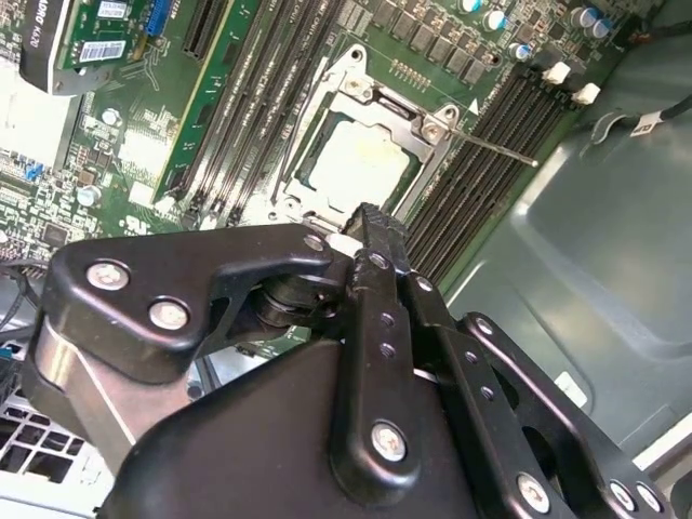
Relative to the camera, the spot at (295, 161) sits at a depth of 0.23 m.
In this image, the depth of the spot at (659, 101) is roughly 0.19 m.
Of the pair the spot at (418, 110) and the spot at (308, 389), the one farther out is the spot at (418, 110).
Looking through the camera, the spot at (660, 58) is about 0.19 m away.
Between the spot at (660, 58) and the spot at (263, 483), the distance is 0.24 m.
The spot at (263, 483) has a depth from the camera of 0.05 m.
